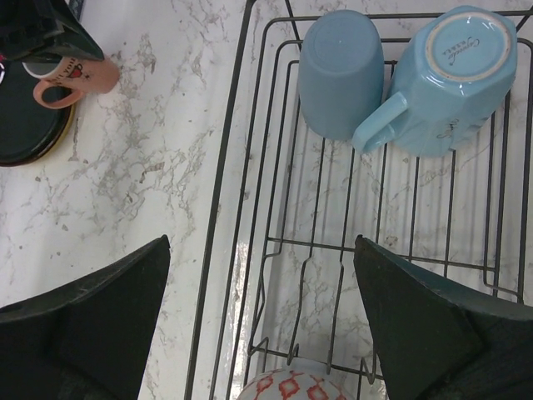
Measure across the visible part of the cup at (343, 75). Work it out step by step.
Real span: about 6.4 cm
Endpoints: (298, 75), (383, 75)
Span in the image = 383 - 298 = 85 px
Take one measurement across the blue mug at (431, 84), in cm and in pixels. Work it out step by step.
Real span: about 7.3 cm
Endpoints: (397, 63), (487, 118)
Span in the image = sqrt((487 - 397)^2 + (118 - 63)^2) = 105 px
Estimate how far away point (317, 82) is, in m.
0.241
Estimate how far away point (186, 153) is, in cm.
39.1
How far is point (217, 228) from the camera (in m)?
0.367
